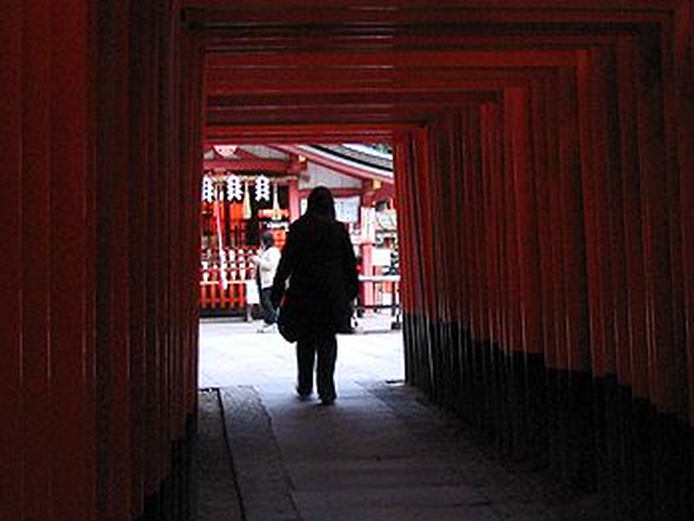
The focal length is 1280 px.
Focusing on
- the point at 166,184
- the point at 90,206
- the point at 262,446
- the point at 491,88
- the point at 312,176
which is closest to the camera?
the point at 90,206

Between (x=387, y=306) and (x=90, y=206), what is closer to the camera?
(x=90, y=206)

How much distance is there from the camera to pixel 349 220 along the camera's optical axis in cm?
2678

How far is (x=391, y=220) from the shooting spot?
27235 mm

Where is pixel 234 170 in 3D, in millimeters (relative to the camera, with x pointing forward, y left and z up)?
(26346, 2306, 1836)

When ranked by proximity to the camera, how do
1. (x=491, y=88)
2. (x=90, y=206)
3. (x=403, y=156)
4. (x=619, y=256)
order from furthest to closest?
(x=403, y=156) > (x=491, y=88) > (x=619, y=256) > (x=90, y=206)

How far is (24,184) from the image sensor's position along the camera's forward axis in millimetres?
1939

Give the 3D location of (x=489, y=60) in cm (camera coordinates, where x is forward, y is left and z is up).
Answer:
(549, -61, 85)

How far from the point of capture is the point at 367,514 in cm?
581

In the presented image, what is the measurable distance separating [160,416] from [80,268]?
4.58 ft

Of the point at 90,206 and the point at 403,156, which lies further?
the point at 403,156

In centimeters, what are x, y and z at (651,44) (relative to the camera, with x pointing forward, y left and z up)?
(447, -106, 75)

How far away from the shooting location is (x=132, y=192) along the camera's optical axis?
302 centimetres

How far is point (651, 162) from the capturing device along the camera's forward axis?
173 inches

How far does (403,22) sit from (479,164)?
136 inches

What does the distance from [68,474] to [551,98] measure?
4.17m

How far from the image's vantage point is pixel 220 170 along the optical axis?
1026 inches

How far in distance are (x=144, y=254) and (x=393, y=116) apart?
19.2ft

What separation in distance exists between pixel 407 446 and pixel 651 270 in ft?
12.0

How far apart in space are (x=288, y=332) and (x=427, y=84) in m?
3.88

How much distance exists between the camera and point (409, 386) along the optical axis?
11.2m

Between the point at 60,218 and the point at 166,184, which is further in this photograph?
the point at 166,184

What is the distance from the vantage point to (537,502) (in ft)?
19.7
